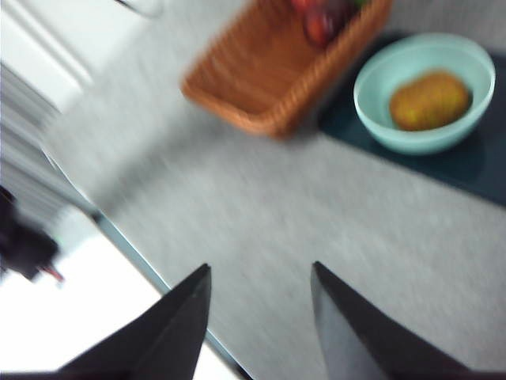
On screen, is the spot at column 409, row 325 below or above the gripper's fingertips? below
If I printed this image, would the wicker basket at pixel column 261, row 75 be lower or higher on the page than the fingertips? higher
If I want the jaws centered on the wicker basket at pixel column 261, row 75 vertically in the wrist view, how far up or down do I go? 3.8 centimeters up
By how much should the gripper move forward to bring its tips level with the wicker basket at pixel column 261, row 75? 43.4 centimeters
